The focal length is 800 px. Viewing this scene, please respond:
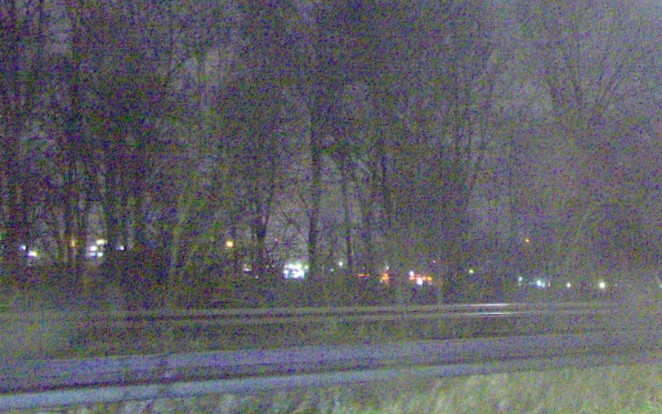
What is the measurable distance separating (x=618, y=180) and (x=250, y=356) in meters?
21.0

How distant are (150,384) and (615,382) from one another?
4265 millimetres

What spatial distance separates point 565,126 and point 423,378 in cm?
1739

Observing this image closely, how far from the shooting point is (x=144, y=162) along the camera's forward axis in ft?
80.1

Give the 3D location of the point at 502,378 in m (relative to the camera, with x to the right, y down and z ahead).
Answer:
(1.58, 1.52, 7.23)

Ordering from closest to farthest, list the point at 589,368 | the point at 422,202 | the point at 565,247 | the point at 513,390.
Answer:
the point at 513,390, the point at 589,368, the point at 565,247, the point at 422,202

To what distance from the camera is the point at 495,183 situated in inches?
1208

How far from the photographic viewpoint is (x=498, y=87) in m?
25.9

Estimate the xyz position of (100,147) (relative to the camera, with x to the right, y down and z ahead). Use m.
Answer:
(-7.56, -1.88, 29.09)

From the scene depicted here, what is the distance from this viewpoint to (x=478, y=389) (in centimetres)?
702

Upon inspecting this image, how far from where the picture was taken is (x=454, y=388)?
6.94 m

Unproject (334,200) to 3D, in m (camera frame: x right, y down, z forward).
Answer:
(0.25, -0.25, 33.77)

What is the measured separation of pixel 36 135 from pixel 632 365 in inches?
1480

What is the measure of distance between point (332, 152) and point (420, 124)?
4.73 m

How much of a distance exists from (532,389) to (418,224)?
51.4ft

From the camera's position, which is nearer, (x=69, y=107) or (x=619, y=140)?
(x=619, y=140)

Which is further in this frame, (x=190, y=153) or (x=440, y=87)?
(x=440, y=87)

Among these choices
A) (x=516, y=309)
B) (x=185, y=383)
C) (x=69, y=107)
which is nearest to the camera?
(x=185, y=383)

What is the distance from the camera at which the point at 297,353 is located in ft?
20.4

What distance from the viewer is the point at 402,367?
6.50m

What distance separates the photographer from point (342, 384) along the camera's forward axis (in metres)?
6.48

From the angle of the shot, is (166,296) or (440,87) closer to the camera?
(166,296)

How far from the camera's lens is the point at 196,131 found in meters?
23.3
